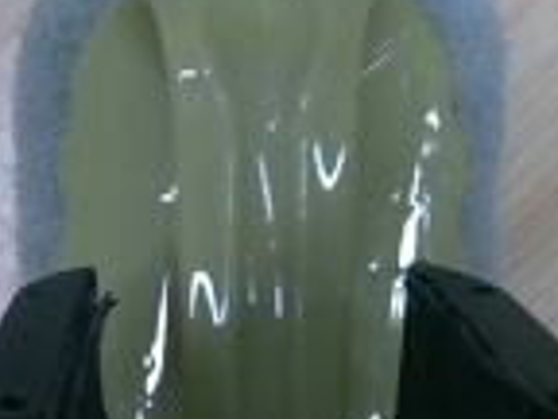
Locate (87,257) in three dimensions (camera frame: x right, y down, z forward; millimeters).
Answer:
(-27, 7, 116)

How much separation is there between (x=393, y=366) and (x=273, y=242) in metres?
0.024

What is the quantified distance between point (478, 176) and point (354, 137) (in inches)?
2.51

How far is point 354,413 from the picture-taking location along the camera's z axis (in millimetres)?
108

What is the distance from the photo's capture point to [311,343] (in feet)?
0.338

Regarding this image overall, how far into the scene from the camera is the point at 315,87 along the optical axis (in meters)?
0.100

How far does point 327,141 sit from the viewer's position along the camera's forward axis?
100 millimetres

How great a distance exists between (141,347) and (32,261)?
5.7 cm

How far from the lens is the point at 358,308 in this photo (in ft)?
0.351

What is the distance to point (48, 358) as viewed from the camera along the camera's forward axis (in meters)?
0.079

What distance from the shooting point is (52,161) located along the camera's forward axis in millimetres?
155

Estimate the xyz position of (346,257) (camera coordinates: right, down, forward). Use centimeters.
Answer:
(0.8, 0.6, 10.3)

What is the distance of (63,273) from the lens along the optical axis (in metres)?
0.099

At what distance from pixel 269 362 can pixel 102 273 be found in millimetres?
27

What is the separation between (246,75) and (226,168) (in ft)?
0.036

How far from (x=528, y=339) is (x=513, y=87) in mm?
83

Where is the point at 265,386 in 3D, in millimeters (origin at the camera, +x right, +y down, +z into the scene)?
(-2, 22, 103)

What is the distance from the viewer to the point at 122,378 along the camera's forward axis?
10.8 centimetres
